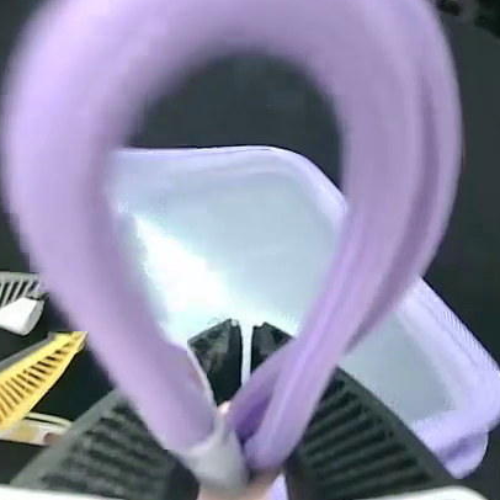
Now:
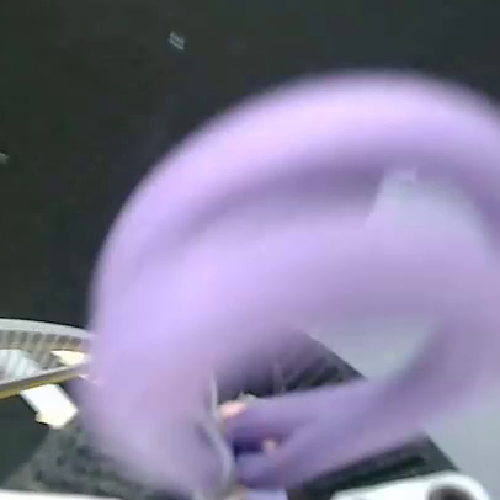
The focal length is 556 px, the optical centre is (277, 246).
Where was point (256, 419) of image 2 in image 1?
moved
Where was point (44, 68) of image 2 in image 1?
out of view
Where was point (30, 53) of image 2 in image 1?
out of view
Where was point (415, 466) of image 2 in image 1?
on the gripper
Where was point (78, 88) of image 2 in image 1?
out of view
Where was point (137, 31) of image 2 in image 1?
out of view
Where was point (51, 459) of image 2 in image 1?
on the gripper
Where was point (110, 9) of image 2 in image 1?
out of view
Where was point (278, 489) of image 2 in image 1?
on the gripper
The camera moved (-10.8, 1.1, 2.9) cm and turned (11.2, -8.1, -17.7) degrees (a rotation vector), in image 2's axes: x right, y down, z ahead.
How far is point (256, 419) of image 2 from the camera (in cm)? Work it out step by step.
Match in image 1: it moved, so can't triangulate
Depth ≈ 9.5 cm
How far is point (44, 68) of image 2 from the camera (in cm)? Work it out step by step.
Match in image 1: out of view, so can't triangulate
Depth ≈ 33.1 cm
